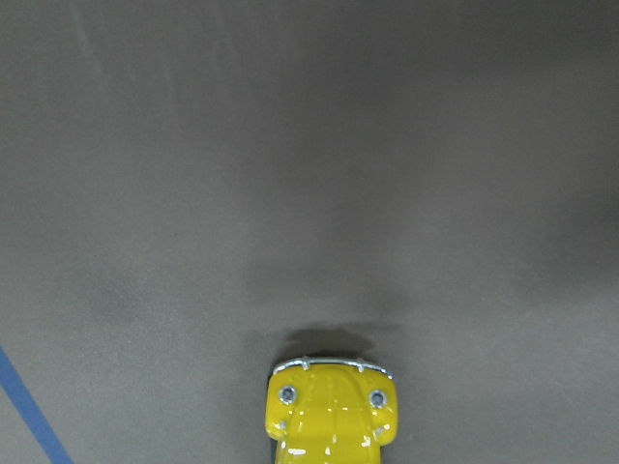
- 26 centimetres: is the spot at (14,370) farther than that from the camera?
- no
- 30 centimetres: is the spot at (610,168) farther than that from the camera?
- no
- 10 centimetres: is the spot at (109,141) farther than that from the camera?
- yes
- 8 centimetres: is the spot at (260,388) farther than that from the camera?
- yes
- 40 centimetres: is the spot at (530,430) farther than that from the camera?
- no
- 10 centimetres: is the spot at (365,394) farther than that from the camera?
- yes
